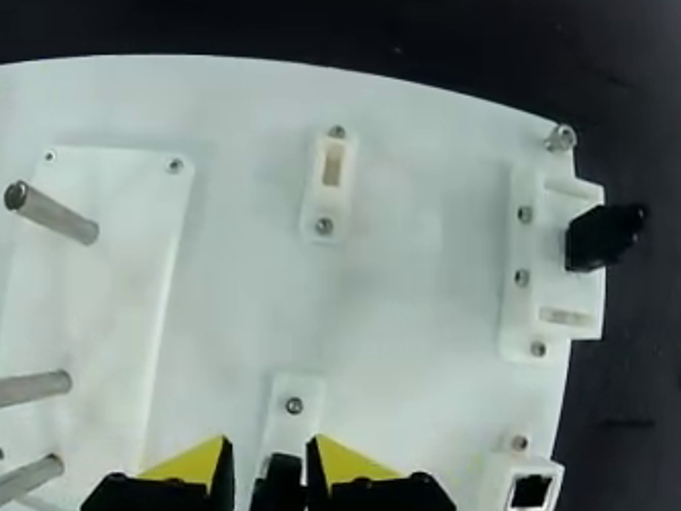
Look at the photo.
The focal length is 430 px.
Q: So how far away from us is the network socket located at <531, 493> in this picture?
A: 4.3in
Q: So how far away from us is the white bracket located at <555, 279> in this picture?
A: 4.7in
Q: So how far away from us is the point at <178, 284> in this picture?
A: 5.0in
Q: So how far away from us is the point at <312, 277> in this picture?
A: 5.2in
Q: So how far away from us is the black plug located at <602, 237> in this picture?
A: 4.0in
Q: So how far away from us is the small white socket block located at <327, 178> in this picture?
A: 4.9in
